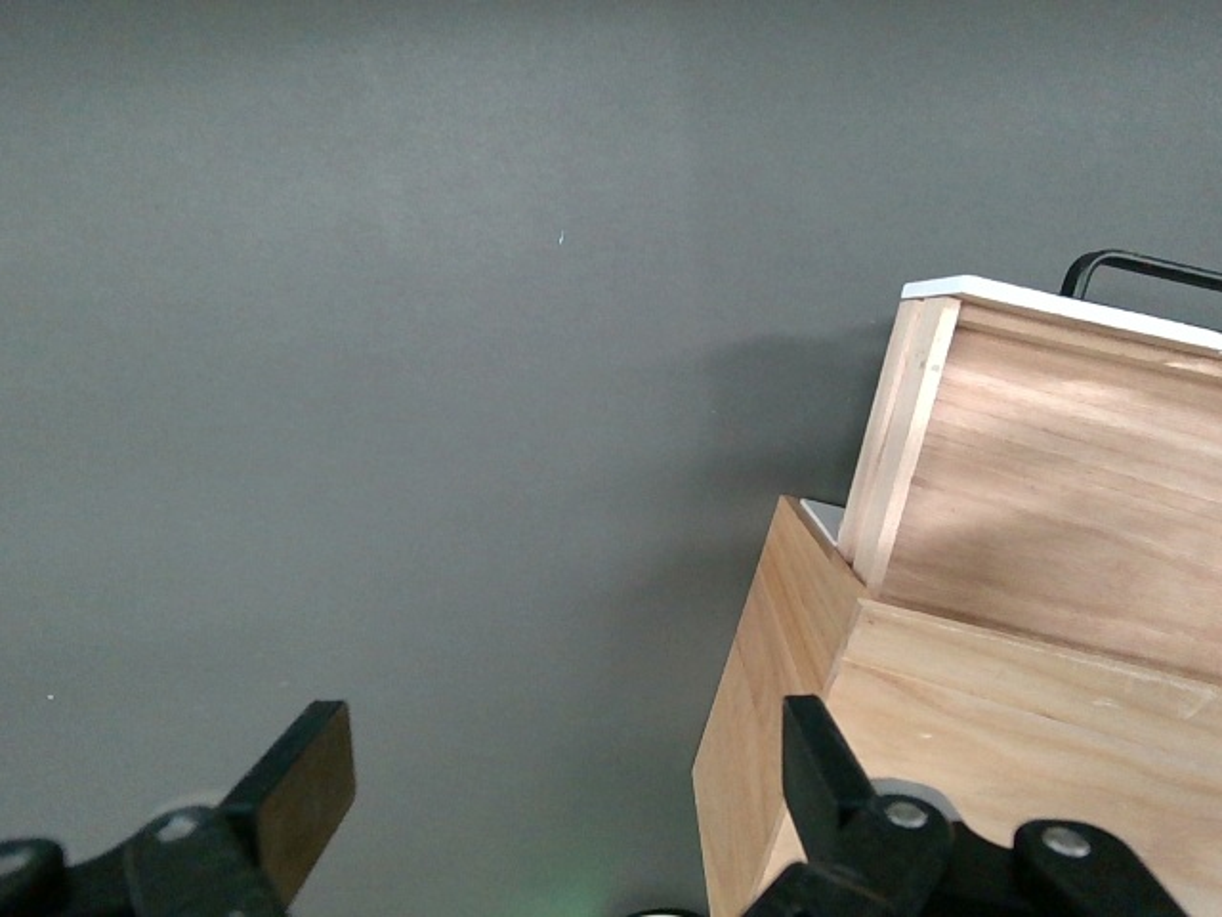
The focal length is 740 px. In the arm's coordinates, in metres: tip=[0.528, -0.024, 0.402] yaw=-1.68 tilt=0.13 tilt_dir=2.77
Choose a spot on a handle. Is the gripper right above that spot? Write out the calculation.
Handle: pixel (1117, 258)
Where the gripper would land: (620, 436)
Gap right in the image: about 0.269 m
Gap up in the image: about 0.118 m
Image right, in the arm's axes = (cos(yaw), sin(yaw)) = (cos(-1.68), sin(-1.68)) = (-0.109, -0.994)
Image up, in the arm's axes = (-sin(yaw), cos(yaw)) = (0.994, -0.109)
Move = gap right * image right + gap up * image up = 0.269 * (-0.109, -0.994) + 0.118 * (0.994, -0.109) = (0.088, -0.280) m
New position = tip + move = (0.528, -0.024) + (0.088, -0.280) = (0.616, -0.304) m
Length of the move = sqrt(0.088^2 + (-0.280)^2) = 0.294 m
Lined up (within 0.02 m)? 0.294 >= 0.02, so no
